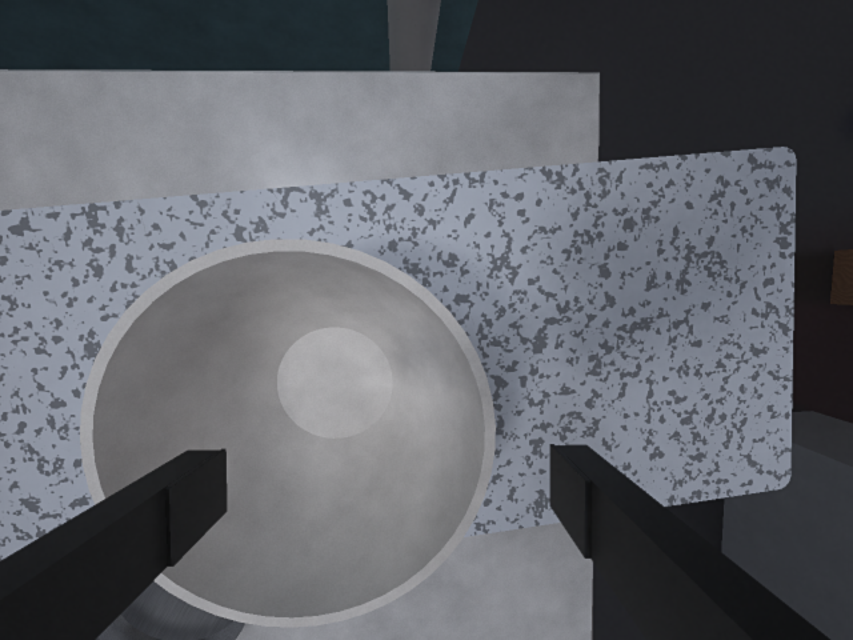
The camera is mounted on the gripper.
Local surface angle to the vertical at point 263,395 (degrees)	39 degrees
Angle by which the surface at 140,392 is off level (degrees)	77 degrees
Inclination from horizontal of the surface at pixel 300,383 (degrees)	0 degrees
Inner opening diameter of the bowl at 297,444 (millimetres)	158 millimeters
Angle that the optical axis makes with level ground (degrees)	82 degrees
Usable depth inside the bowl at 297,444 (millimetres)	89 millimeters
